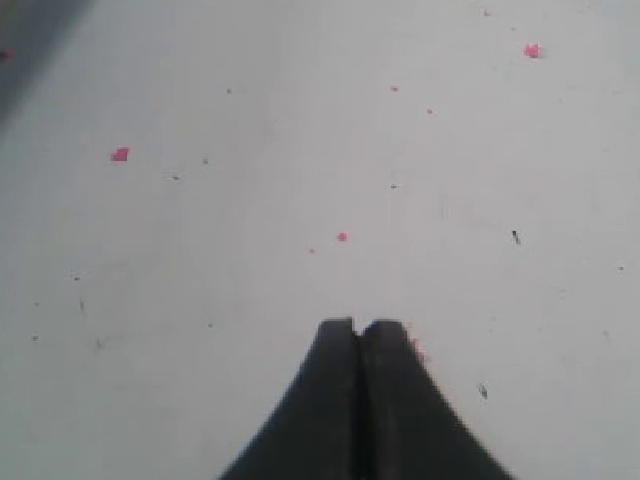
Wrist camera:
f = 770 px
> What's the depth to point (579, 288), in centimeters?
Approximately 29.9 cm
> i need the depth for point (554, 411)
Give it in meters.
Approximately 0.264 m
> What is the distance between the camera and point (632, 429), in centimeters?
Approximately 26.3 cm
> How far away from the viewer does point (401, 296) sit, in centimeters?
Approximately 28.7 cm
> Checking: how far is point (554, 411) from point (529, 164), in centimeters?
Approximately 12.1 cm
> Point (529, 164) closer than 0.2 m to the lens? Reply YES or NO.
NO
